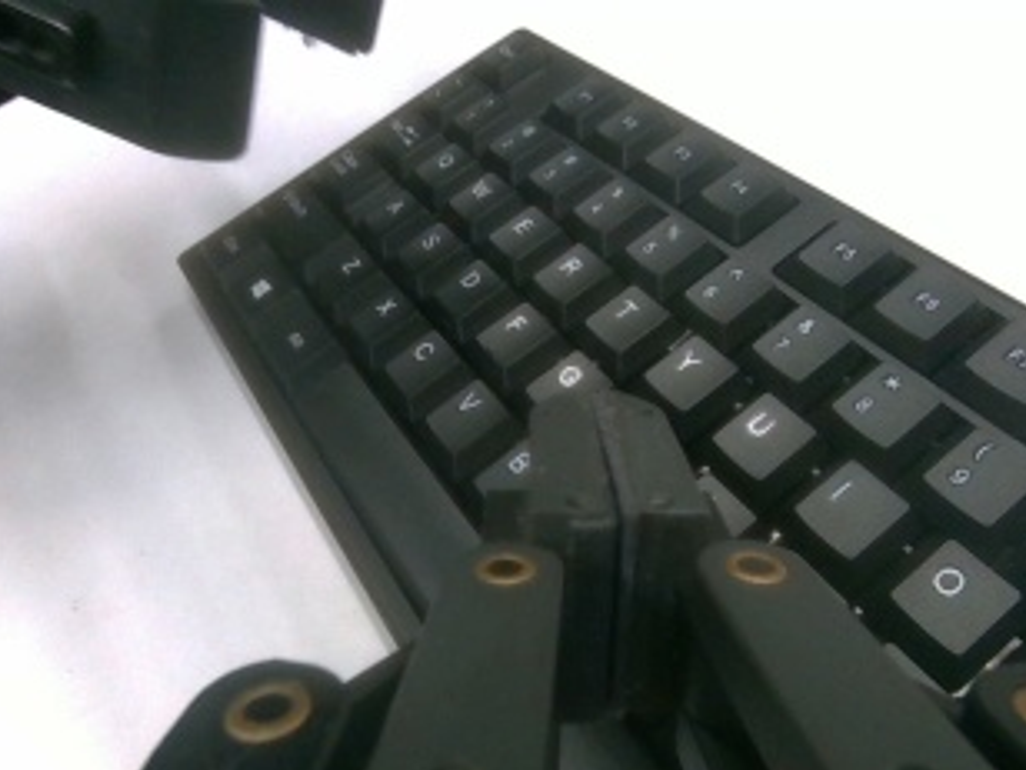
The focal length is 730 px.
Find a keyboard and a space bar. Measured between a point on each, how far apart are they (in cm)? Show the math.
Keyboard: at (537, 245), depth ≈ 16.7 cm
Space bar: at (421, 531), depth ≈ 13.7 cm
Offset in the image plane ≈ 6.5 cm
Depth offset = 16.7 - 13.7 = 3.0 cm
Total distance = √(offset in the image plane² + depth offset²) = √(6.5² + 3.0²) = 7.2 cm
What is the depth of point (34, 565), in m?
0.176
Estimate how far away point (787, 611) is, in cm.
6.1
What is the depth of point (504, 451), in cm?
14.0
